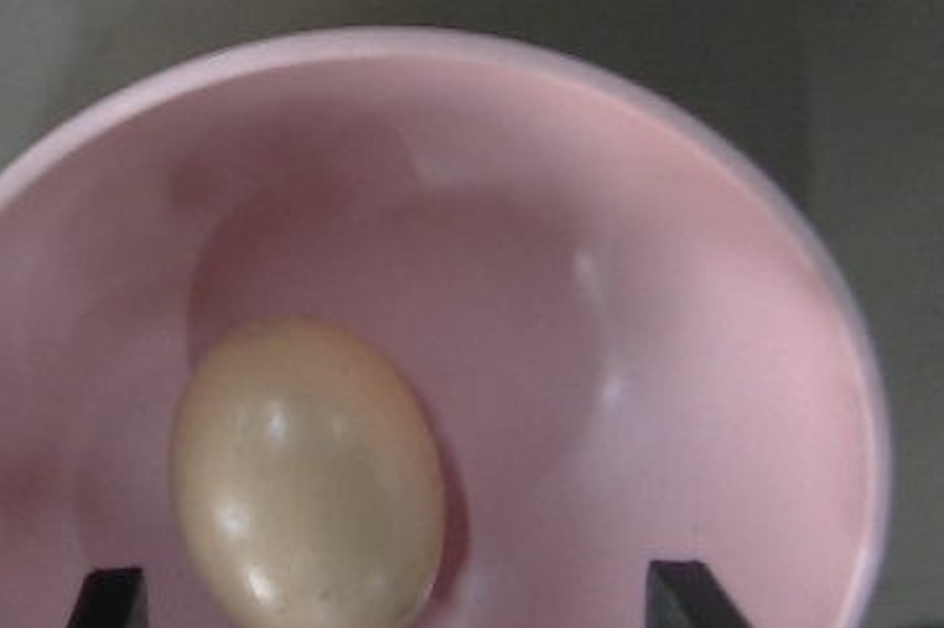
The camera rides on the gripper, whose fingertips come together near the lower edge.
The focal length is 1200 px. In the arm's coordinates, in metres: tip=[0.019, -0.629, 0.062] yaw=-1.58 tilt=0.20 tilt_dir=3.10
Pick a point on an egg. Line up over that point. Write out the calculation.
Egg: at (304, 463)
Spot straight below the gripper: (379, 527)
Offset right in the picture ≈ -0.011 m
Offset up in the picture ≈ 0.010 m
Picture right, in the arm's axes = (cos(yaw), sin(yaw)) = (cos(-1.58), sin(-1.58)) = (-0.009, -1.000)
Picture up, in the arm's axes = (-sin(yaw), cos(yaw)) = (1.000, -0.009)
Move = offset right * picture right + offset up * picture up = -0.011 * (-0.009, -1.000) + 0.010 * (1.000, -0.009) = (0.010, 0.011) m
New position = tip + move = (0.019, -0.629) + (0.010, 0.011) = (0.029, -0.618) m
Length of the move = sqrt(0.010^2 + 0.011^2) = 0.015 m
Lined up to begin with (within 0.02 m)? 0.015 < 0.02, so yes
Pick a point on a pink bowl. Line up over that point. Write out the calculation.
Pink bowl: at (628, 338)
Spot straight below the gripper: (379, 527)
Offset right in the picture ≈ 0.041 m
Offset up in the picture ≈ 0.023 m
Picture right, in the arm's axes = (cos(yaw), sin(yaw)) = (cos(-1.58), sin(-1.58)) = (-0.009, -1.000)
Picture up, in the arm's axes = (-sin(yaw), cos(yaw)) = (1.000, -0.009)
Move = offset right * picture right + offset up * picture up = 0.041 * (-0.009, -1.000) + 0.023 * (1.000, -0.009) = (0.023, -0.041) m
New position = tip + move = (0.019, -0.629) + (0.023, -0.041) = (0.042, -0.670) m
Length of the move = sqrt(0.023^2 + (-0.041)^2) = 0.047 m
Lined up to begin with (within 0.02 m)? 0.047 >= 0.02, so no
